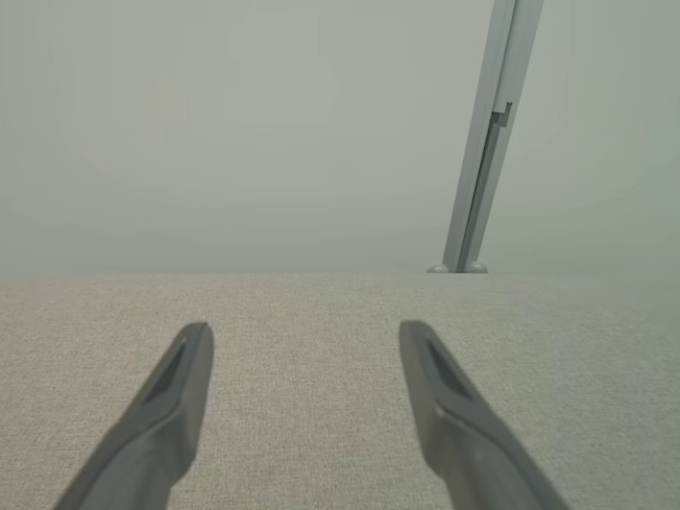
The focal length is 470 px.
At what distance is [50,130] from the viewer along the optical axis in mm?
656

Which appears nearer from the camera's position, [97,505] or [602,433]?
[97,505]

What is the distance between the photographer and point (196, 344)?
0.295ft

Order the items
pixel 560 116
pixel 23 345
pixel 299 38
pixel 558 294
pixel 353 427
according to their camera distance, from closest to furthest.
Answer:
1. pixel 353 427
2. pixel 23 345
3. pixel 558 294
4. pixel 299 38
5. pixel 560 116

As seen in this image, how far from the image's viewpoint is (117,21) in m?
0.616

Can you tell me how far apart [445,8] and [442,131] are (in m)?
0.160

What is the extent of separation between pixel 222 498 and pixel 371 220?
58.5cm

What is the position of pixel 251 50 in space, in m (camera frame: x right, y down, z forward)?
(-0.119, -0.272, 0.651)

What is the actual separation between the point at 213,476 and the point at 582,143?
0.751 m

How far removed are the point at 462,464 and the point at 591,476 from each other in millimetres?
239

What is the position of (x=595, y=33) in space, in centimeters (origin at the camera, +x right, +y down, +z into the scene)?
(35.9, -31.2, 70.1)

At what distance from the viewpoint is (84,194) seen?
69.8 centimetres

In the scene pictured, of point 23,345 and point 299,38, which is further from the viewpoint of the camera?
point 299,38

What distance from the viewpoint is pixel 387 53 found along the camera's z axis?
2.215ft

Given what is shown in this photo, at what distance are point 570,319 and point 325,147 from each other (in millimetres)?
431

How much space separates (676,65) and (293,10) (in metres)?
0.568

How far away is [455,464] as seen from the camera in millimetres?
74

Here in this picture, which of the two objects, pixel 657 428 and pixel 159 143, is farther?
pixel 159 143

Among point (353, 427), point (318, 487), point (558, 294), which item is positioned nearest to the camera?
point (318, 487)

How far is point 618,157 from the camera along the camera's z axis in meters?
0.782

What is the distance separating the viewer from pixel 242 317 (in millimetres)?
389

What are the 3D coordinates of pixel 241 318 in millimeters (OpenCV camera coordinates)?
(-82, 53, 389)

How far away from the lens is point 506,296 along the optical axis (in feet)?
1.502
